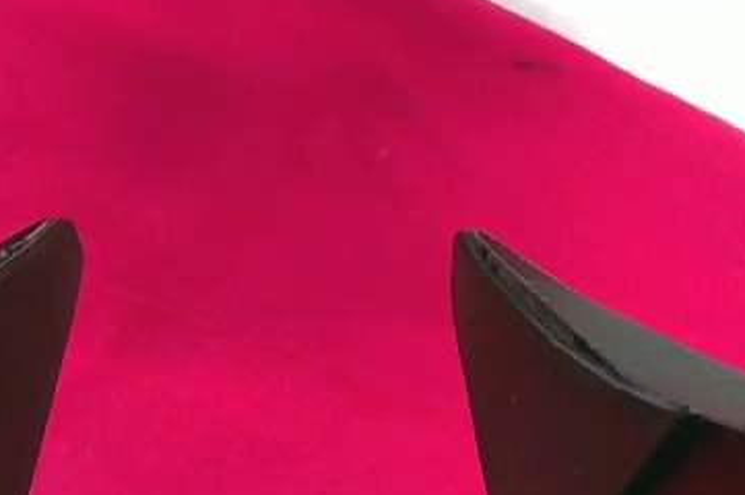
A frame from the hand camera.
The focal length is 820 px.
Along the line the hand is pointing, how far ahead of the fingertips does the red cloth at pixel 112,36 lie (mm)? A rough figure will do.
65 mm.
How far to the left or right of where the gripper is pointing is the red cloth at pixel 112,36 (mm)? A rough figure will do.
39 mm to the left.
